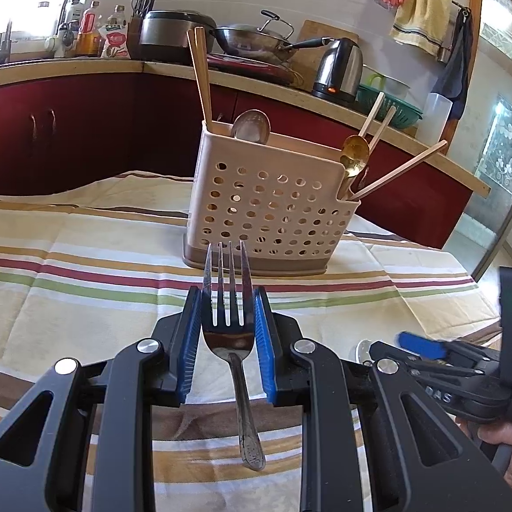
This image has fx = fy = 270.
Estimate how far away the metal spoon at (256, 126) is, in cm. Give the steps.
True size ≈ 3.6 cm
Edge pixels: (234, 121), (270, 129)
Size in the image = √((270 − 234)² + (129 − 121)²) = 37 px
Distance = focal length × true size / size in the image = 270 × 3.6 / 37 = 26.3 cm
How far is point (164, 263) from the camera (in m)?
0.285
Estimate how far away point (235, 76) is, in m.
0.660
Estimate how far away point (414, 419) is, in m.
0.045
